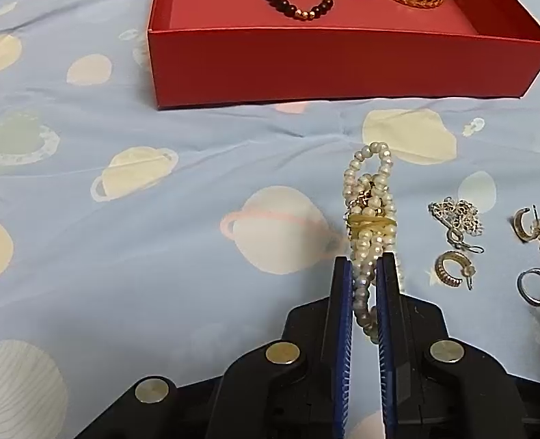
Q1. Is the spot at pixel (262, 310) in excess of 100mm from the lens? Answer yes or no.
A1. yes

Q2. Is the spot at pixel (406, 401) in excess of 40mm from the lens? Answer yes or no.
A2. yes

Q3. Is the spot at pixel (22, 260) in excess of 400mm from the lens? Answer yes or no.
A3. no

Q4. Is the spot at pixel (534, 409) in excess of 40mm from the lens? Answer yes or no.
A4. yes

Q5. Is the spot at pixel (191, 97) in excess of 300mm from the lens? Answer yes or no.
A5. no

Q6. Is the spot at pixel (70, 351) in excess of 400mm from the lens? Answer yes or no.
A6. no

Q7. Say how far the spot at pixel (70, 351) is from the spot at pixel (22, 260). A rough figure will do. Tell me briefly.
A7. roughly 47mm

